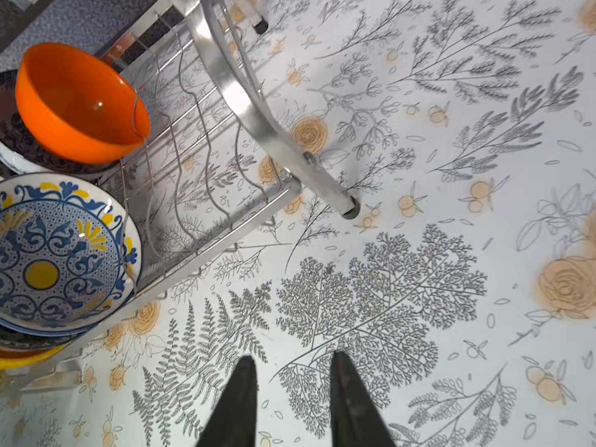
Q1. Which one is less far from the gripper tips: the orange bowl seen at (x=103, y=110) or the blue-and-yellow floral bowl seen at (x=45, y=242)?
A1. blue-and-yellow floral bowl

